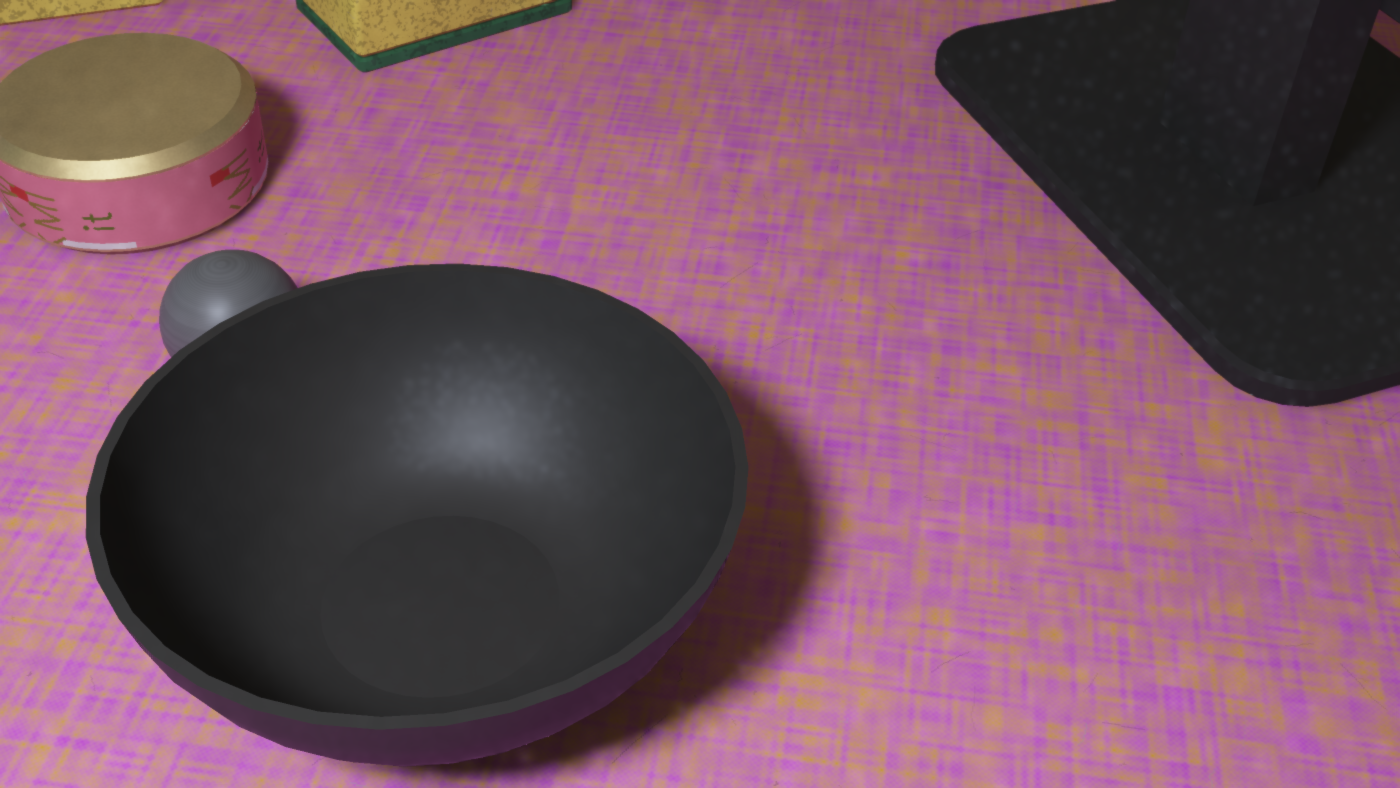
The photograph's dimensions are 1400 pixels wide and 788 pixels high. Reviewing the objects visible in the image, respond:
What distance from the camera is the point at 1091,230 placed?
518 mm

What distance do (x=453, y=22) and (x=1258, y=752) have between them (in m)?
0.386

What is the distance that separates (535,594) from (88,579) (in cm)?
11.4

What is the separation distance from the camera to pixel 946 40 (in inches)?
23.55

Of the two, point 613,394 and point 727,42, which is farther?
point 727,42

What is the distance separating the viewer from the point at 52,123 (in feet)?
1.613

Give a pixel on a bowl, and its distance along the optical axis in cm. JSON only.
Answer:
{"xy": [418, 510], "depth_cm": 41.7}

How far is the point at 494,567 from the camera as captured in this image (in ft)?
1.325

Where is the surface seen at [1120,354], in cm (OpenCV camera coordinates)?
(12.7, -1.2, 48.1)

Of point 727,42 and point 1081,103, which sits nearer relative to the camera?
point 1081,103

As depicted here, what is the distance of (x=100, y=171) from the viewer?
1.566 ft

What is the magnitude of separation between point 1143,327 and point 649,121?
19.0cm

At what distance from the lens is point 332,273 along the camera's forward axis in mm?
497

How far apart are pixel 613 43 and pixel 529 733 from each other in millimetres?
349

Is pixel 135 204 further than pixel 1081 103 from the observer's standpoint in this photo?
No

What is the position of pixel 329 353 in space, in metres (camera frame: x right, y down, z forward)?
(-0.097, -0.011, 0.415)

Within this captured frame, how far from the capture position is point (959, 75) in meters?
0.580

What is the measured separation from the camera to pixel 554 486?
0.419 m
